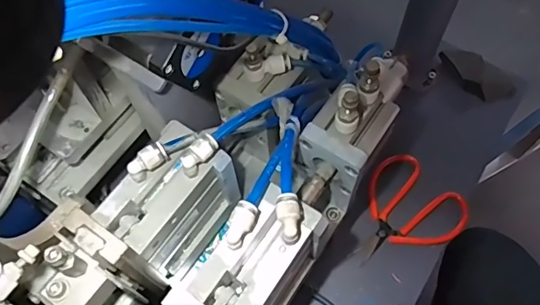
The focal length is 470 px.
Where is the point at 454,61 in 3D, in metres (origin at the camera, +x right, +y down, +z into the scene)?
(0.191, -0.094, 0.487)

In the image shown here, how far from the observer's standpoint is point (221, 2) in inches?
8.53

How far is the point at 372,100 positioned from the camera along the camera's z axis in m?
0.306

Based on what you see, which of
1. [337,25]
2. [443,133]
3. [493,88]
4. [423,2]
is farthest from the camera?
[443,133]

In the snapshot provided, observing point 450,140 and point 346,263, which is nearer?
point 346,263

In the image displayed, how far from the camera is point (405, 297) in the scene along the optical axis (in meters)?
0.409

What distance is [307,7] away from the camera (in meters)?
0.571

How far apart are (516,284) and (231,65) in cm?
48.9

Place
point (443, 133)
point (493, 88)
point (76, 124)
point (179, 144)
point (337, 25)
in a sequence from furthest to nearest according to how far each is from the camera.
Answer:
1. point (443, 133)
2. point (337, 25)
3. point (493, 88)
4. point (76, 124)
5. point (179, 144)

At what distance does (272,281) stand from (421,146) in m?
0.968

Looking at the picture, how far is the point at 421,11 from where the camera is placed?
430 millimetres

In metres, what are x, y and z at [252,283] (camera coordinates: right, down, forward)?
(-0.010, 0.072, 0.259)

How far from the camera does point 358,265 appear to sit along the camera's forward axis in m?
0.424

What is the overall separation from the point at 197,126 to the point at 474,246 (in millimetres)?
457

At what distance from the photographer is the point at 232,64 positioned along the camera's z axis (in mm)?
332

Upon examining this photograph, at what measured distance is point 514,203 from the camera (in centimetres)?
110.7

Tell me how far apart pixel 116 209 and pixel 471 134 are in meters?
0.967

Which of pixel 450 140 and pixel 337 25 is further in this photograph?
pixel 450 140

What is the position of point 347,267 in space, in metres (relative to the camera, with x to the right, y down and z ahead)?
(0.069, 0.103, 0.423)

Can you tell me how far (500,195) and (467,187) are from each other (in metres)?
0.073

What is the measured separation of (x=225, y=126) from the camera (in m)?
0.294

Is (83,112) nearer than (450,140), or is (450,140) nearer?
(83,112)

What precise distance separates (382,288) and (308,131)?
0.187 metres
